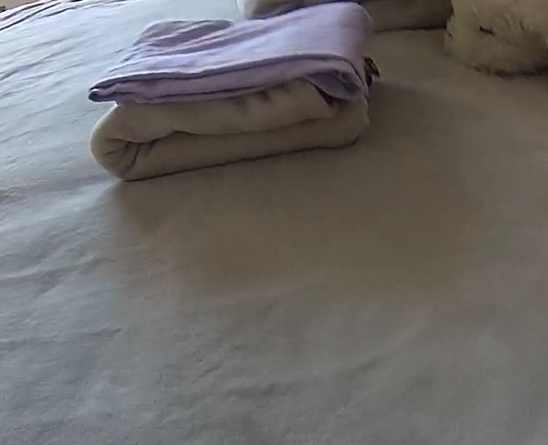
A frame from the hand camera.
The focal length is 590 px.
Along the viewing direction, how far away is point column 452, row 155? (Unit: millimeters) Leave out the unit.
382
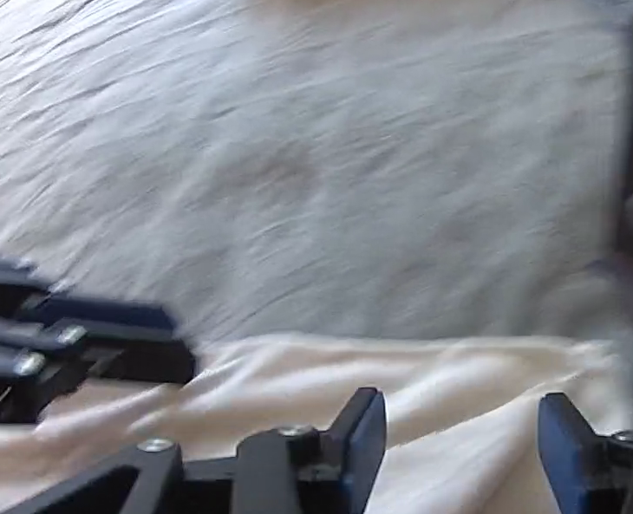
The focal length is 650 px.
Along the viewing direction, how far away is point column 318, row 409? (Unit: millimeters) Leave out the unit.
221
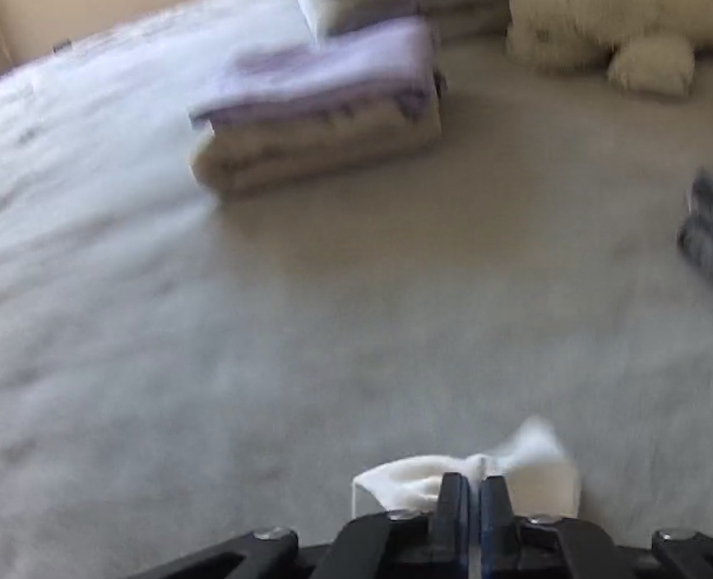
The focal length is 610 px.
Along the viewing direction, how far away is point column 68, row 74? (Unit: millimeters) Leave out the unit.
1102
